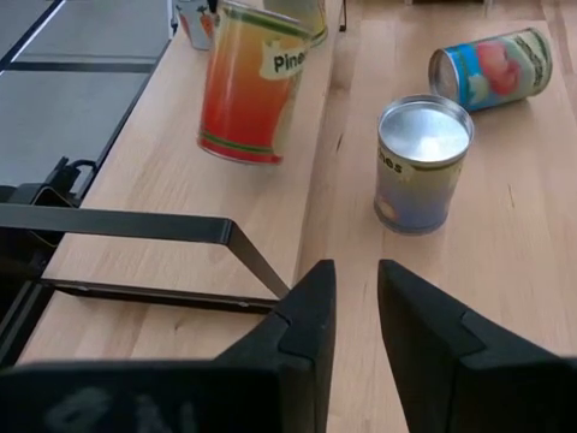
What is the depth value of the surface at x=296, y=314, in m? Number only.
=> 0.072
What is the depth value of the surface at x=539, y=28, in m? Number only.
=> 0.461
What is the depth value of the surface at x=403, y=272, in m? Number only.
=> 0.095
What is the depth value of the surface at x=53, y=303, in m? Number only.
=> 0.356
